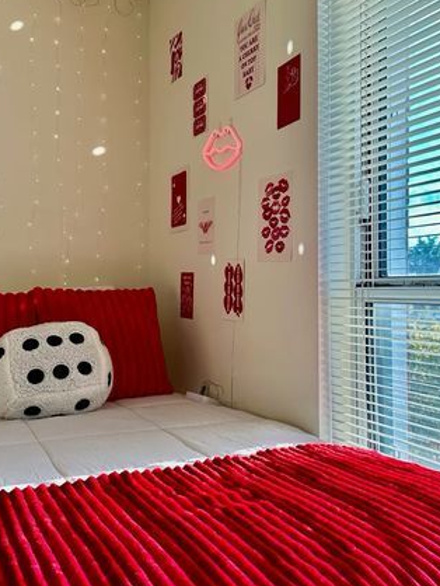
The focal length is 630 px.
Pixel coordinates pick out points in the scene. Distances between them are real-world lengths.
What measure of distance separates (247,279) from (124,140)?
1.16 metres

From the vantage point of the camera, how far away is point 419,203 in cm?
139

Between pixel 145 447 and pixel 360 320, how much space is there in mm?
614

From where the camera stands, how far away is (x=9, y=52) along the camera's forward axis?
2.61 m

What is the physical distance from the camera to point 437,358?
135 cm

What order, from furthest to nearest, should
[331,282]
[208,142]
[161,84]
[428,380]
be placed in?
[161,84] → [208,142] → [331,282] → [428,380]

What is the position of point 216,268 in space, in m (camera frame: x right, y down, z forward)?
(-0.01, -0.09, 2.25)

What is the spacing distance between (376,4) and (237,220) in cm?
83

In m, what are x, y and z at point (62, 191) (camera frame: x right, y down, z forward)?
(-0.68, -0.44, 2.71)

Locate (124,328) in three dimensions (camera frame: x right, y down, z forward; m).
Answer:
(-0.34, 0.13, 2.26)

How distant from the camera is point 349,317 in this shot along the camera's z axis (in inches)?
62.9

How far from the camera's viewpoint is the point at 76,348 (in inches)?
79.8

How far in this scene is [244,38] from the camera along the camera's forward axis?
203 centimetres

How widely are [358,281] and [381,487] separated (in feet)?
1.97

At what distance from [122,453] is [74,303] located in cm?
89

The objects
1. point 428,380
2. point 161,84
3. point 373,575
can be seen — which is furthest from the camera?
point 161,84

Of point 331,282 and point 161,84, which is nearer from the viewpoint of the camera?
point 331,282

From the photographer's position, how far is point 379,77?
1.48 meters

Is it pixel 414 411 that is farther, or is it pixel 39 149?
pixel 39 149

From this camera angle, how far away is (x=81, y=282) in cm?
275

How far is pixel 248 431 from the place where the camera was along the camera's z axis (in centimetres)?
165

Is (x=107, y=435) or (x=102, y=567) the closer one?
(x=102, y=567)

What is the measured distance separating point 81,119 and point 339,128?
58.3 inches
